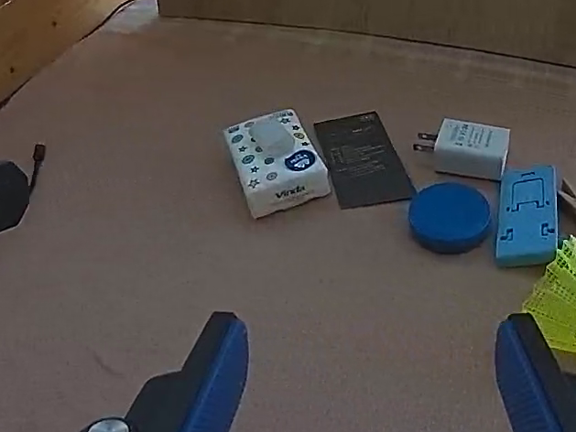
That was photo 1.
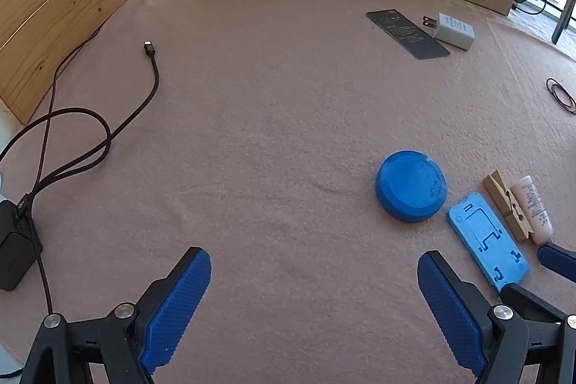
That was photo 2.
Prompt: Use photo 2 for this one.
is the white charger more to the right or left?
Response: right

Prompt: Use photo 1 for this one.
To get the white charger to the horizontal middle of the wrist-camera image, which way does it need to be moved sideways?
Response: left

